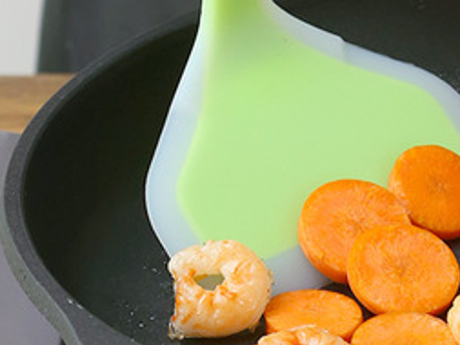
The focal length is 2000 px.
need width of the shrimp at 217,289 Just about 3.7cm.
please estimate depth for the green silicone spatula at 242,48 Close to 70.6cm.
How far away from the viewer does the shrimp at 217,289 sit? That's 63.6cm.
